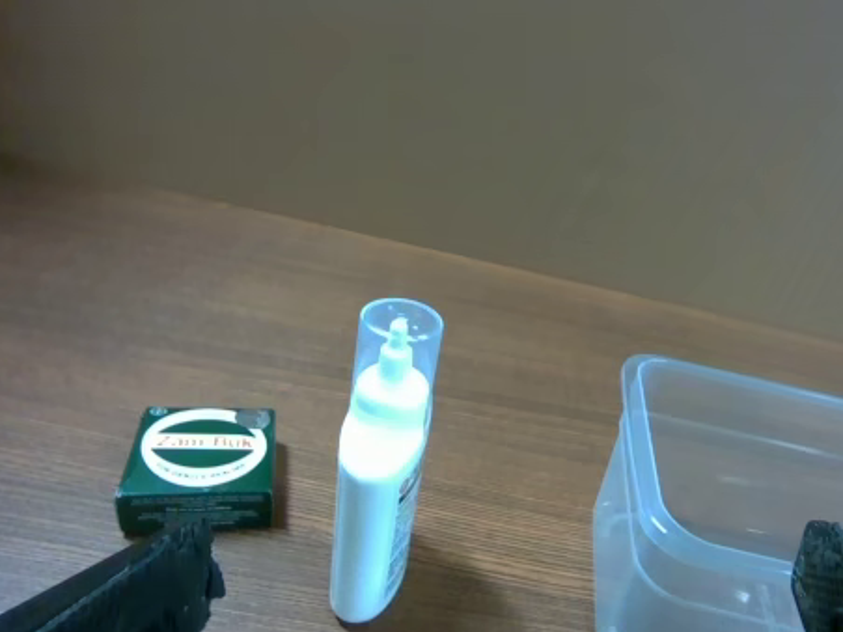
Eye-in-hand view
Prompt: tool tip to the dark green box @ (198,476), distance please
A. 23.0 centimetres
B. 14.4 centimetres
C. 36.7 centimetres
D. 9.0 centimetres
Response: A.

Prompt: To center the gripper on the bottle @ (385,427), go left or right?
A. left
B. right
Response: A.

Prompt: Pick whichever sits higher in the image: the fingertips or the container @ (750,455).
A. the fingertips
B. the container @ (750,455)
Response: B.

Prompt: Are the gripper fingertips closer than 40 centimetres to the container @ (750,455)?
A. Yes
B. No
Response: A.

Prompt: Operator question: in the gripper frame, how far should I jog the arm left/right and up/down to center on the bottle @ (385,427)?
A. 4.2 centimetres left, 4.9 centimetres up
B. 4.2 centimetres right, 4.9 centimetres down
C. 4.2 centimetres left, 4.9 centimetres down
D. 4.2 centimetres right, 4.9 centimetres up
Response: C.

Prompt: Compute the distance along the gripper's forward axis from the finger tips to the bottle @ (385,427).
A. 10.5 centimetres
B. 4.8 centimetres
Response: A.

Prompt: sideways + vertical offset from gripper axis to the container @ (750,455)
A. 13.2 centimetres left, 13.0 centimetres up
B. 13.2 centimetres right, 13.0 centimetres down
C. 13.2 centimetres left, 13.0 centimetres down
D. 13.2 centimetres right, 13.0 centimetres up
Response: B.

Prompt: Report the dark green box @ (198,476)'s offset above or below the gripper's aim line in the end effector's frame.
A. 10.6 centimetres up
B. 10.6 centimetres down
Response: B.

